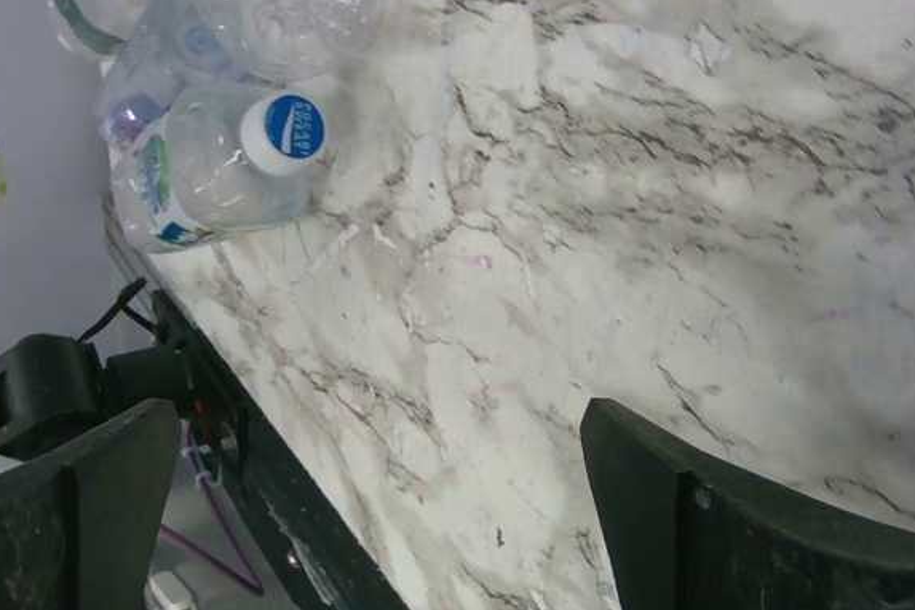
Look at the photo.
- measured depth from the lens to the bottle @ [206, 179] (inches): 11.4
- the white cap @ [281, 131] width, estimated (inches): 1.3
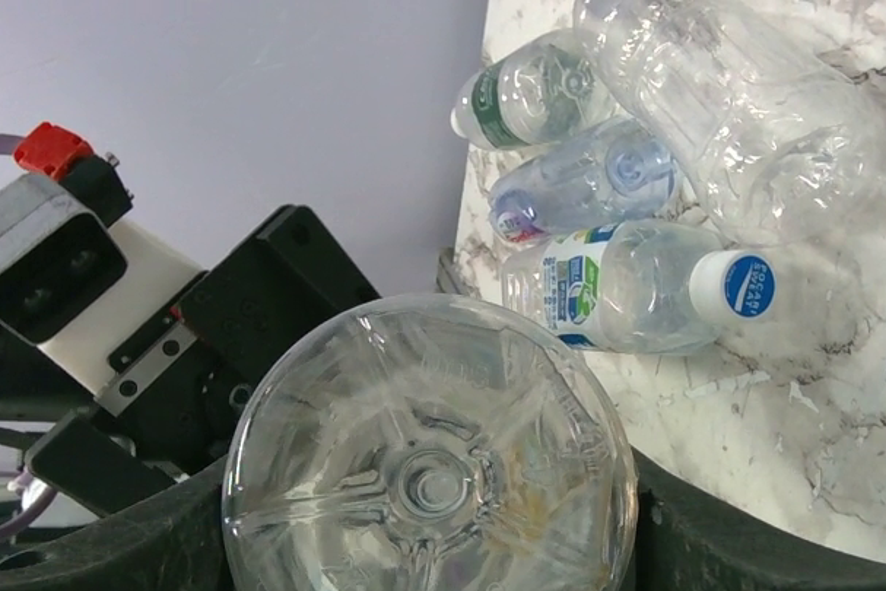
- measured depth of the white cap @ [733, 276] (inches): 9.8
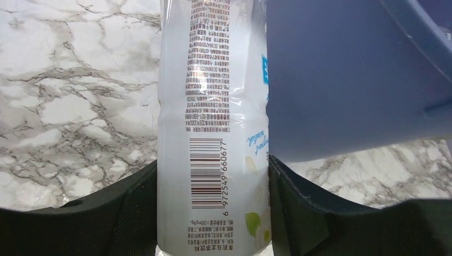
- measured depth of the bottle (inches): 4.0
